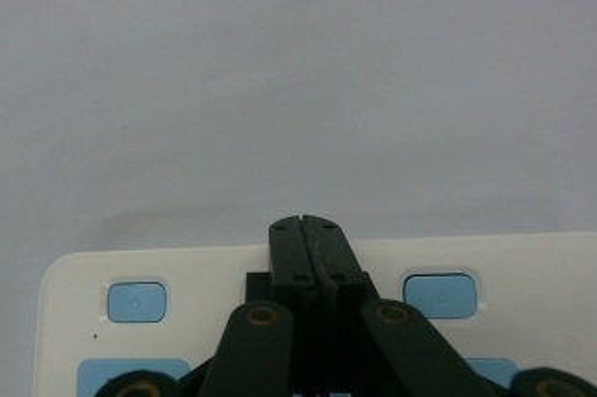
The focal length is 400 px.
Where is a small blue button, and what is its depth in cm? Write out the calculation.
Location: (136, 299)
Edges: (137, 282), (137, 321)
Span in the image = 321 - 282 = 39 px
Actual span: about 1.1 cm
Distance from the camera = focal length * actual span / span in the image = 400 * 1.1 / 39 = 11.3 cm
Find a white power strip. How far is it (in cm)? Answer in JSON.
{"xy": [558, 314], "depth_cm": 10.0}
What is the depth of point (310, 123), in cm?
14.9
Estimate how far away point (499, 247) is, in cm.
10.5
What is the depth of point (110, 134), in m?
0.160
